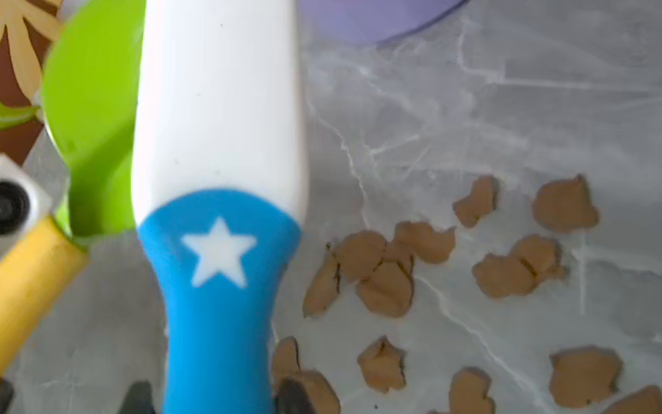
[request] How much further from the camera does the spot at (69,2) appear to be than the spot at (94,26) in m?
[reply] 0.475 m
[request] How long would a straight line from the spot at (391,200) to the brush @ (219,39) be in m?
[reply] 0.217 m
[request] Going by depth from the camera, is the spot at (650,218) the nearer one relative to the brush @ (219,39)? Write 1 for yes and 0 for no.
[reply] 0
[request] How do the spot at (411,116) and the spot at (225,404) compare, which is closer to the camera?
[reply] the spot at (225,404)
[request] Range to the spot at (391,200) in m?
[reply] 0.325 m
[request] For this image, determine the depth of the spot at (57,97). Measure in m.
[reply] 0.135 m
